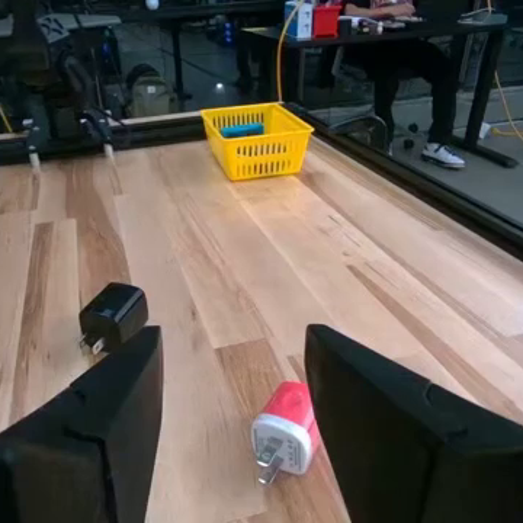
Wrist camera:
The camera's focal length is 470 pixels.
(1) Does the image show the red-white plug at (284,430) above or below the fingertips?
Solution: below
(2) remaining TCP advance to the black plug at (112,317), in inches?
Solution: approximately 7.1 in
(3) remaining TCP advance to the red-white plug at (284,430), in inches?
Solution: approximately 3.2 in
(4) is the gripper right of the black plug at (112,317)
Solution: yes
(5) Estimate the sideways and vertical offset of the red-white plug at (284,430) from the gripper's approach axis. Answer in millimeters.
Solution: right 31 mm, down 95 mm
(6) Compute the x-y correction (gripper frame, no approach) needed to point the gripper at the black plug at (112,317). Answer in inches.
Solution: left 2.6 in, down 3.4 in
